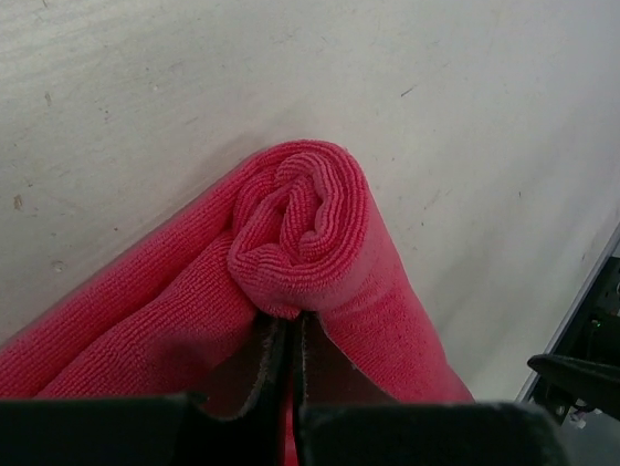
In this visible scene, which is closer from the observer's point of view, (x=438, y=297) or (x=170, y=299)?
(x=170, y=299)

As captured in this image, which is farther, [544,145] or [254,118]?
[544,145]

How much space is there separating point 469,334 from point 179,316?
212 mm

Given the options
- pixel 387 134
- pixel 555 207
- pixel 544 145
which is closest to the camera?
pixel 387 134

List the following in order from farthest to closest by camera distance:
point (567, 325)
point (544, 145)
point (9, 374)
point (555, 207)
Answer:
point (567, 325) → point (555, 207) → point (544, 145) → point (9, 374)

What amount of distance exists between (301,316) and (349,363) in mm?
35

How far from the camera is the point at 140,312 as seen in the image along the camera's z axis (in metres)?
0.12

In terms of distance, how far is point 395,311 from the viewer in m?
0.15

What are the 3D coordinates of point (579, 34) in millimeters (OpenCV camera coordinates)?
(205, -150, 320)

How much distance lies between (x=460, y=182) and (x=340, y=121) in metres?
0.10

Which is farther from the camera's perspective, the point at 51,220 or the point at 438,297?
the point at 438,297

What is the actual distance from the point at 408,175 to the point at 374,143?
1.16 inches

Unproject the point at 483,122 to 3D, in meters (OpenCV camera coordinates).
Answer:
(0.101, -0.064, 0.247)

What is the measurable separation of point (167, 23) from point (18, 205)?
0.210 feet

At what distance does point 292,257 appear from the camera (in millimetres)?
116

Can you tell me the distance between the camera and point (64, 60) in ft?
0.36

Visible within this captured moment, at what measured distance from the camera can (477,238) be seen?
0.858 feet

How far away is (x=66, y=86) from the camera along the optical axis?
0.362 feet

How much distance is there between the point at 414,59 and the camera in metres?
0.20

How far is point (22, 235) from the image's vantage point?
0.11m

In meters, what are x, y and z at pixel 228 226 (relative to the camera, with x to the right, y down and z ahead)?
(-0.025, -0.002, 0.135)

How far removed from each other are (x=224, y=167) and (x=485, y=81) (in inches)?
6.87

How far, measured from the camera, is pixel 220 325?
12.1 cm
